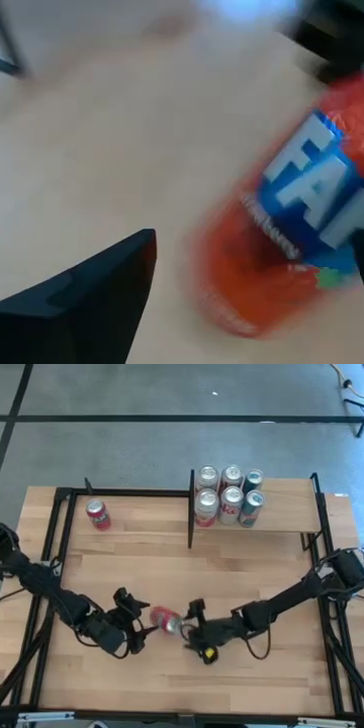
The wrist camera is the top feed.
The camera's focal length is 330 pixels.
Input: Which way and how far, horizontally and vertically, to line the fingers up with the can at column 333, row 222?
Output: Translate 1.1 in right and 0.1 in up.
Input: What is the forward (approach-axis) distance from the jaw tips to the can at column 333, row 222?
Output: 0.4 in along the approach axis.
